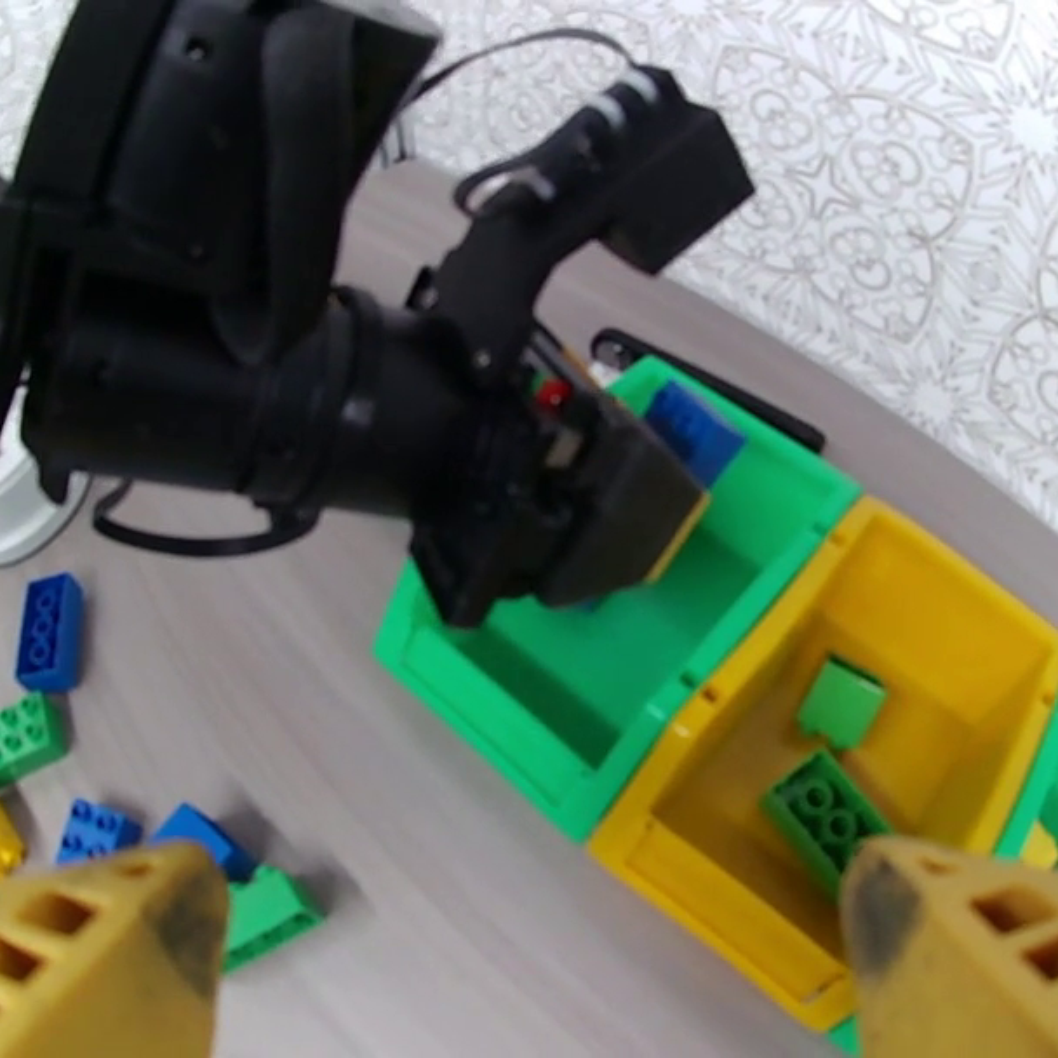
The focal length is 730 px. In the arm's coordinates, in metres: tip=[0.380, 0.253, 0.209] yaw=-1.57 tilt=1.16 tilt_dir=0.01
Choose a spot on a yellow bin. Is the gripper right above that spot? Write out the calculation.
Yellow bin: pixel (968, 663)
Going straight down, the gripper lands at: (558, 980)
Offset right in the image ≈ 0.187 m
Offset up in the image ≈ 0.114 m
Image right, in the arm's axes = (cos(yaw), sin(yaw)) = (cos(-1.57), sin(-1.57)) = (0.001, -1.000)
Image up, in the arm's axes = (-sin(yaw), cos(yaw)) = (1.000, 0.001)
Move = offset right × image right + offset up × image up = 0.187 × (0.001, -1.000) + 0.114 × (1.000, 0.001) = (0.114, -0.187) m
Target = tip + move = (0.380, 0.253) + (0.114, -0.187) = (0.494, 0.066) m
Distance to move = √(0.114² + (-0.187)²) = 0.219 m
Lined up (within 0.02 m)? 0.219 ≥ 0.02, so no
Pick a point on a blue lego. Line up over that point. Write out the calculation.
Blue lego: pixel (49, 641)
Going straight down, the gripper lands at: (558, 980)
Offset right in the image ≈ -0.268 m
Offset up in the image ≈ 0.136 m
Image right, in the arm's axes = (cos(yaw), sin(yaw)) = (cos(-1.57), sin(-1.57)) = (0.001, -1.000)
Image up, in the arm's axes = (-sin(yaw), cos(yaw)) = (1.000, 0.001)
Move = offset right × image right + offset up × image up = -0.268 × (0.001, -1.000) + 0.136 × (1.000, 0.001) = (0.136, 0.268) m
Target = tip + move = (0.380, 0.253) + (0.136, 0.268) = (0.516, 0.521) m
Distance to move = √(0.136² + 0.268²) = 0.301 m
Already lined up (within 0.02 m)? 0.301 ≥ 0.02, so no
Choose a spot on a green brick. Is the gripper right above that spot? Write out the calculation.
Green brick: pixel (20, 740)
Going straight down, the gripper lands at: (558, 980)
Offset right in the image ≈ -0.267 m
Offset up in the image ≈ 0.076 m
Image right, in the arm's axes = (cos(yaw), sin(yaw)) = (cos(-1.57), sin(-1.57)) = (0.001, -1.000)
Image up, in the arm's axes = (-sin(yaw), cos(yaw)) = (1.000, 0.001)
Move = offset right × image right + offset up × image up = -0.267 × (0.001, -1.000) + 0.076 × (1.000, 0.001) = (0.076, 0.267) m
Target = tip + move = (0.380, 0.253) + (0.076, 0.267) = (0.456, 0.520) m
Distance to move = √(0.076² + 0.267²) = 0.278 m
Lined up (within 0.02 m)? 0.278 ≥ 0.02, so no
